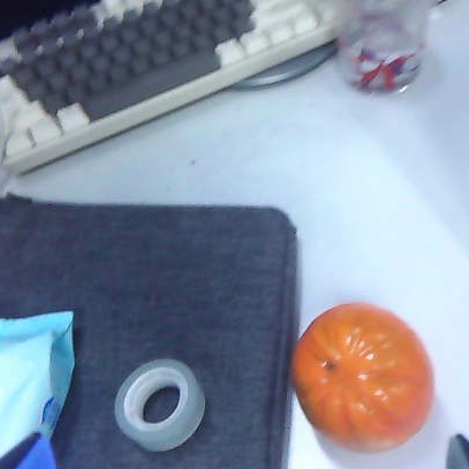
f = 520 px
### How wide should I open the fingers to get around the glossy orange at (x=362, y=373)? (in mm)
about 71 mm

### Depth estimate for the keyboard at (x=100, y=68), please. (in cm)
about 44.8 cm

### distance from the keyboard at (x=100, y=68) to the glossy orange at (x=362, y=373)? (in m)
about 0.345 m

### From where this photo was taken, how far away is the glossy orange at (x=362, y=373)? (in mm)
about 260 mm

